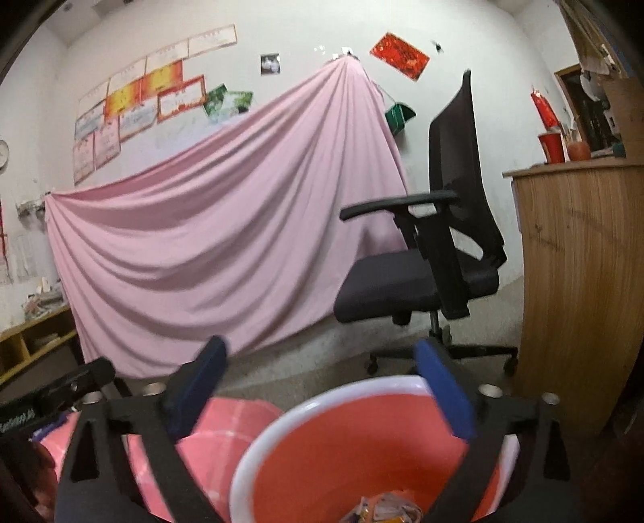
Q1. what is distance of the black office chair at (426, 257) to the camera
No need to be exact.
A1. 43 cm

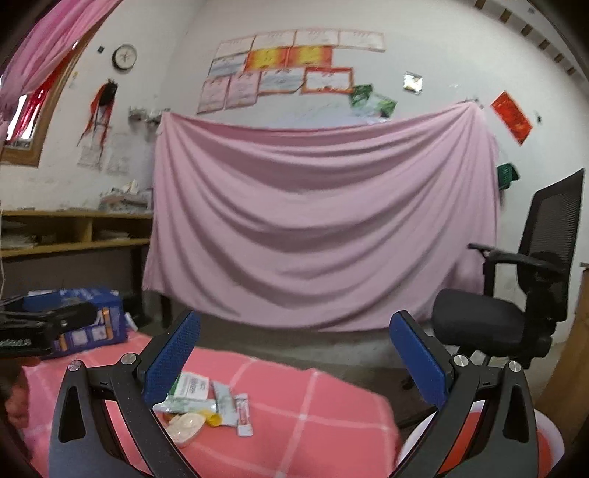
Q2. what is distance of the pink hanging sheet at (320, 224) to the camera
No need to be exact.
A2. 95 cm

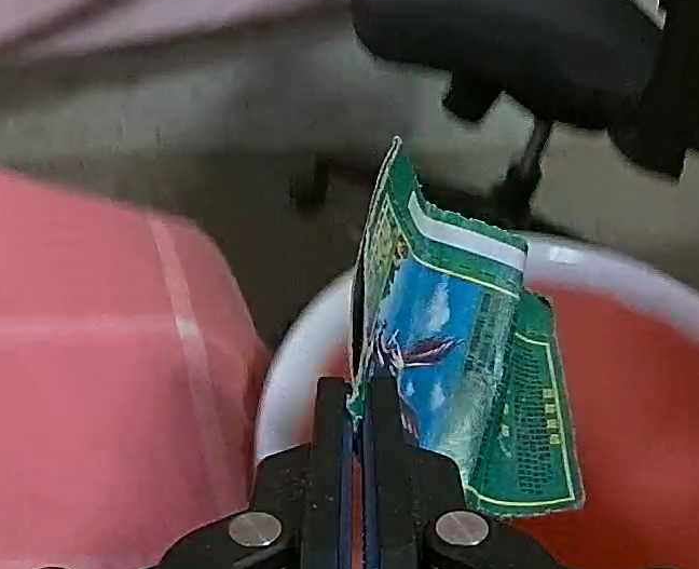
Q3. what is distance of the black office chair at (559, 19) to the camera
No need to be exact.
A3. 58 cm

